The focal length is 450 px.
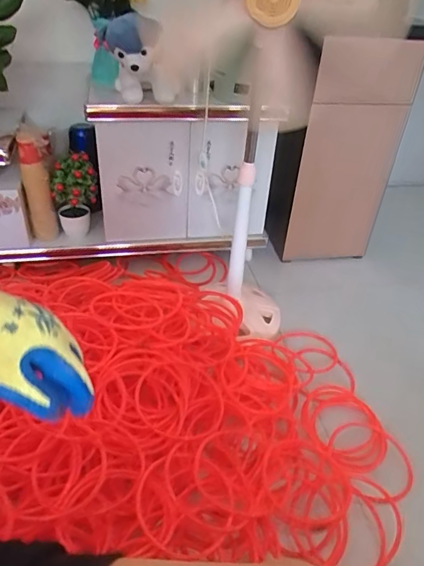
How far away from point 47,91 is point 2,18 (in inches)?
7.94

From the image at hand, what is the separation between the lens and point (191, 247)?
1.410 meters

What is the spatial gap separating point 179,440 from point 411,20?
3.563 ft

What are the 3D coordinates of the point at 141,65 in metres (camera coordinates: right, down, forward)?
(-0.161, -0.497, 1.020)

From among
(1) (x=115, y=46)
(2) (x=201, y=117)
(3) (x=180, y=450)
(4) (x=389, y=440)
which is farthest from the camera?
(2) (x=201, y=117)

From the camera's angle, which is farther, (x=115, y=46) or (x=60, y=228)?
(x=60, y=228)

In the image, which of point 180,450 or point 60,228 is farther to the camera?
point 60,228

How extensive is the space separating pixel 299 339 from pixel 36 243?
824mm

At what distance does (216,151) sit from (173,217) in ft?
0.772

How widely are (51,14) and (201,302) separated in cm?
85.1

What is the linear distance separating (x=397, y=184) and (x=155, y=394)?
71.20 inches

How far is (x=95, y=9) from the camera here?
1.171 m

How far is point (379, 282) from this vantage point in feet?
4.899

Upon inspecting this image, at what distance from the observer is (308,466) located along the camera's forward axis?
0.882 meters

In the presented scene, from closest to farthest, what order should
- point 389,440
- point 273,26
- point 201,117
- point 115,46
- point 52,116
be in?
point 273,26 < point 389,440 < point 115,46 < point 201,117 < point 52,116

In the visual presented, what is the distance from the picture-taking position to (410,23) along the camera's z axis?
3.508 ft

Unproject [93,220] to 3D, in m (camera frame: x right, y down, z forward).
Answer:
(-0.369, -0.195, 1.393)

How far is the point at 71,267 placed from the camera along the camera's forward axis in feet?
4.359

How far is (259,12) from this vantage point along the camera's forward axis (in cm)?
74.1

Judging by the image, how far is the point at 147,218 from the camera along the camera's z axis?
131.1 cm

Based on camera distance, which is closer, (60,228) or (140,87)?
(140,87)

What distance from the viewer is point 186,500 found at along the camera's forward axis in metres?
0.767

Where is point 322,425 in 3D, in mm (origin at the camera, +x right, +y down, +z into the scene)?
(249, 321, 1004)
